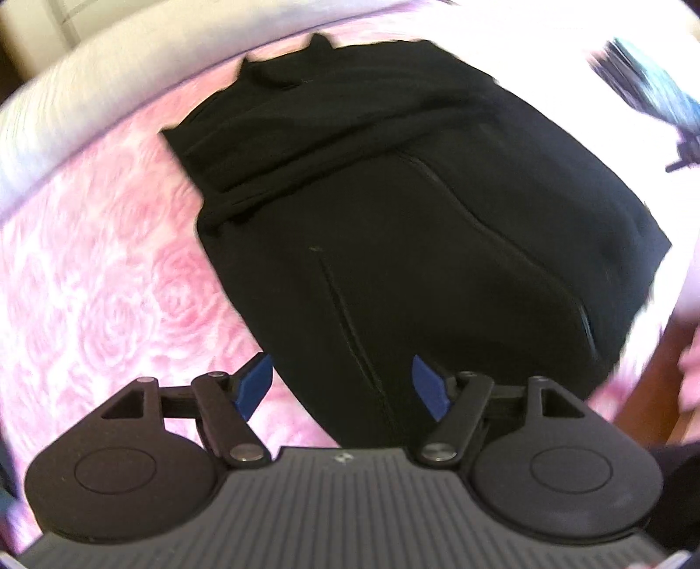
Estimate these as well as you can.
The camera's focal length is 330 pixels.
[request] depth of the point at column 439, row 203
I need it in cm. Tell me briefly.
[reply] It's 31.1 centimetres away.
[request] need distance the point at column 296, row 97 to the point at column 467, row 76
I need it in cm. Tell me briefly.
[reply] Somewhere around 26.0 centimetres.
[request] Distance from camera: which is greater, the point at column 489, row 264 or the point at column 296, row 97? Tell me briefly.
[reply] The point at column 296, row 97 is deeper.
[request] What's the distance from my viewpoint to the point at column 424, row 465? I need it in cm. Tell me briefly.
[reply] Close to 6.1 centimetres.
[request] Which one is farther, camera-wise: the point at column 370, row 471 or the point at column 467, row 76? Tell me briefly.
[reply] The point at column 467, row 76, it's more distant.
[request] What's the z-distance of the point at column 211, row 320 from the camera? I need it in cm. Tell me briefly.
[reply] Somewhere near 28.0 centimetres.
[request] What's the straight distance from the point at column 370, row 471 over to the point at column 211, row 320? I need it in cm. Tell me briefly.
[reply] Approximately 25.7 centimetres.
[request] Checking: how far is the point at column 489, row 264 from the point at column 424, row 465? I need it in cm. Tell me briefly.
[reply] About 25.7 centimetres.
